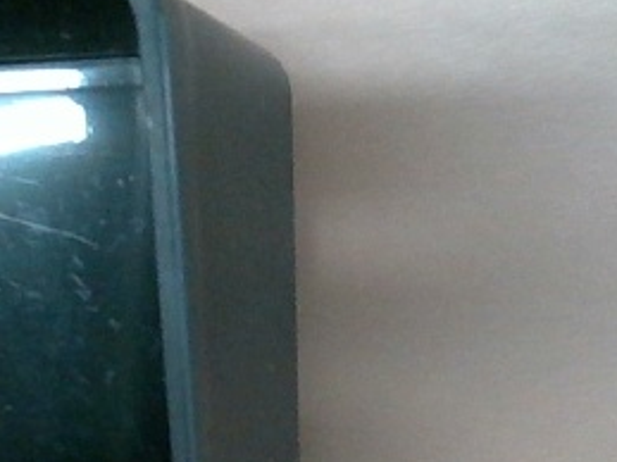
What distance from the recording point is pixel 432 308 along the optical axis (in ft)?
0.873

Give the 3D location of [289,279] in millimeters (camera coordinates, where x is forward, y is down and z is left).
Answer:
(206, 11, 4)

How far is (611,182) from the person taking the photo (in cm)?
25.4

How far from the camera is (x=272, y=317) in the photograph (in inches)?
7.16

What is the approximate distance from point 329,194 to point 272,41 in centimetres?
4.4

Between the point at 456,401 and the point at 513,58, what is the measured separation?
9.8 centimetres

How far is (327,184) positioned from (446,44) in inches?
1.91

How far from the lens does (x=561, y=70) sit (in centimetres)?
24.9

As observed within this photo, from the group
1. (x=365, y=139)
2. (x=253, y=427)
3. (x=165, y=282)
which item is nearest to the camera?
(x=165, y=282)

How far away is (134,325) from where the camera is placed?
0.752 ft

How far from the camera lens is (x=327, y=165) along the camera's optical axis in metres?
0.261

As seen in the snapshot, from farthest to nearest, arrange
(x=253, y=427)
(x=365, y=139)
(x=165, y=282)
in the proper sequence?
(x=365, y=139) > (x=253, y=427) > (x=165, y=282)

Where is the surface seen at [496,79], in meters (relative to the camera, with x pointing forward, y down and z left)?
(0.252, -0.039, -0.049)

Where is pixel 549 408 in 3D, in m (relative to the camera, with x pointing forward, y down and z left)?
(0.268, 0.052, -0.070)

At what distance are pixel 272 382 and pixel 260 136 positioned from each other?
4.8 centimetres

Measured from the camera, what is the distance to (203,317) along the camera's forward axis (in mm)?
132

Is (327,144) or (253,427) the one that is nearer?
(253,427)

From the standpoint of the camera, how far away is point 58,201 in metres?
0.229

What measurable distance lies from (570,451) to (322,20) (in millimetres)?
142

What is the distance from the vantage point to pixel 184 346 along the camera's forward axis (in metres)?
0.126

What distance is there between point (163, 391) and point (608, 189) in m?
0.130

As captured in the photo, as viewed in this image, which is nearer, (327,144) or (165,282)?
(165,282)
